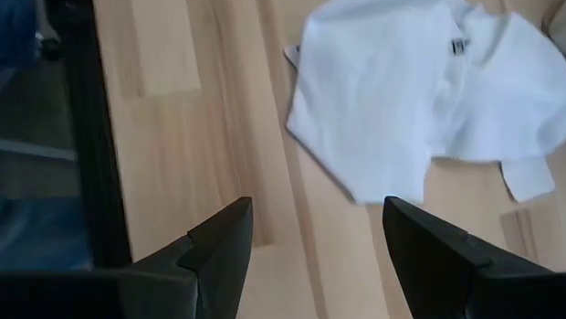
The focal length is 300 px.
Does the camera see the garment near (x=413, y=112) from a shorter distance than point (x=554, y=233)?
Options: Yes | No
Yes

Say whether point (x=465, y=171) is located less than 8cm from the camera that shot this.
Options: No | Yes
No

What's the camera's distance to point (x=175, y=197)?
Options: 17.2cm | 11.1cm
17.2cm

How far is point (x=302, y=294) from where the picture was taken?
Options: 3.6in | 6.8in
6.8in

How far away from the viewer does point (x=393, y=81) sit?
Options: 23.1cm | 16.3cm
16.3cm

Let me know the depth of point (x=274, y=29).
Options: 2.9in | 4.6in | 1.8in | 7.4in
7.4in

